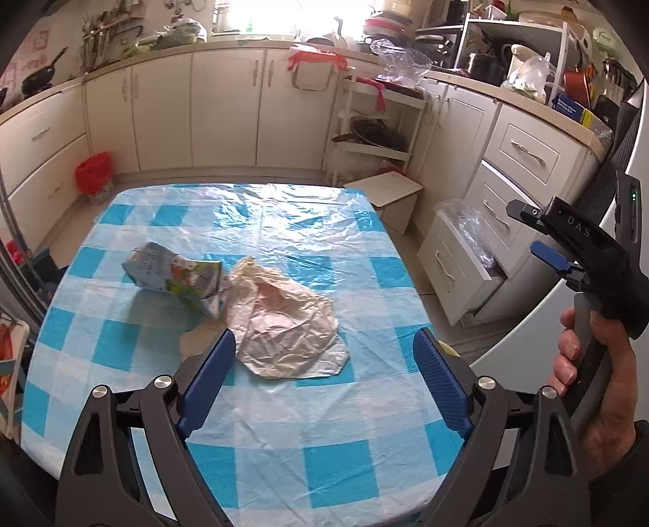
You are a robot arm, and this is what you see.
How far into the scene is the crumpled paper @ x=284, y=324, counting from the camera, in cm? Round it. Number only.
23

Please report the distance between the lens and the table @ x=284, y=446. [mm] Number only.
160

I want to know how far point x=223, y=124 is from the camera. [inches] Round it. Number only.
42

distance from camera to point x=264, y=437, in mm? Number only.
163

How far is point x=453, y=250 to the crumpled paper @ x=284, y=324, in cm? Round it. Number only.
66

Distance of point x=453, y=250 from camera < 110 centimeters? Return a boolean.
true

